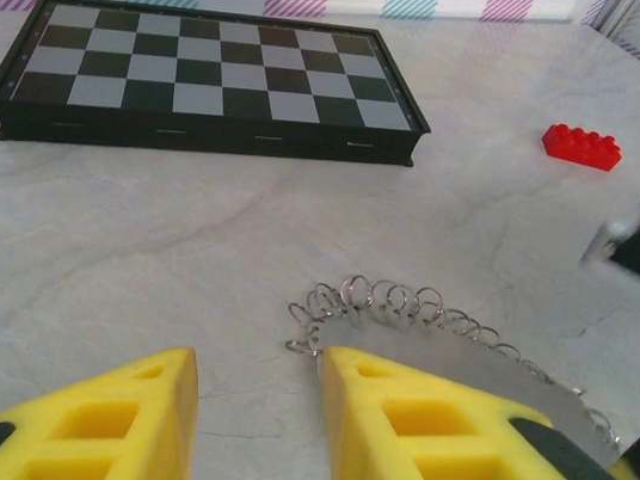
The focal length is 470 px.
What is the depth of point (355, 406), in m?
0.067
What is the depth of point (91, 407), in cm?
7.1
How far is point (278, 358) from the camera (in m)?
0.281
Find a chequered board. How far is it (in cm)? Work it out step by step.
Location: (97, 56)
Edge pixels: (32, 52), (391, 80)
Span in pixels = √((391 - 32)² + (80 - 52)²) = 360 px
True span ≈ 32.5 cm
Distance = focal length × true span / span in pixels = 470 × 32.5 / 360 = 42.4 cm
